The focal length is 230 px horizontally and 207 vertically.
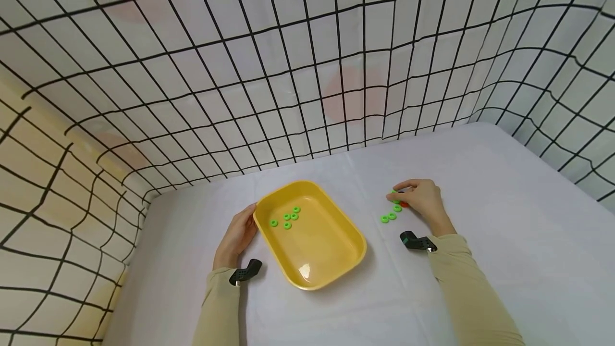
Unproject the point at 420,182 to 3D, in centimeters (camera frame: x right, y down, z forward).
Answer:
(24.6, 1.9, 48.3)

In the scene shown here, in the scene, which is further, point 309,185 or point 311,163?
point 311,163

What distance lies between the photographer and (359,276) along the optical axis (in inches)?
17.37

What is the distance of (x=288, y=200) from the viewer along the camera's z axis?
54.1cm

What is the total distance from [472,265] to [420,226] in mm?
121

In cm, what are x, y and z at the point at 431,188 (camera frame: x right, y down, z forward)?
(25.5, 3.2, 45.7)

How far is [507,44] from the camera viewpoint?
19.82 inches

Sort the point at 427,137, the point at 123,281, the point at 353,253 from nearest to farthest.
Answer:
1. the point at 353,253
2. the point at 123,281
3. the point at 427,137

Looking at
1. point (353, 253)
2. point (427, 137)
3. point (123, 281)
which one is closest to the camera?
point (353, 253)

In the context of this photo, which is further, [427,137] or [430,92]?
[427,137]

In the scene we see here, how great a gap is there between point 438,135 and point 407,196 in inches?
11.18

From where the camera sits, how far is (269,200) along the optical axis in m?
0.529

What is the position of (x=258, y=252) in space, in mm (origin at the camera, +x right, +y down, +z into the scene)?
(-97, 189, 506)

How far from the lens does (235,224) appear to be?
0.485 meters

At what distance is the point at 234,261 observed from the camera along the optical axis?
47.3cm

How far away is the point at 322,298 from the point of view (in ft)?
1.387

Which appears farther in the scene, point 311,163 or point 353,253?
point 311,163

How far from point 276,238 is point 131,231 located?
0.358m

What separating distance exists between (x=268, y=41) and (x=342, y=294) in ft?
1.744

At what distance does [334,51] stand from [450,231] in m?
0.431

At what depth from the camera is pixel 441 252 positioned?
391 millimetres

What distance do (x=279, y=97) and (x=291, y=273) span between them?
1.343 feet

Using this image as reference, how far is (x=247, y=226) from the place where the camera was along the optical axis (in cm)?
52.2
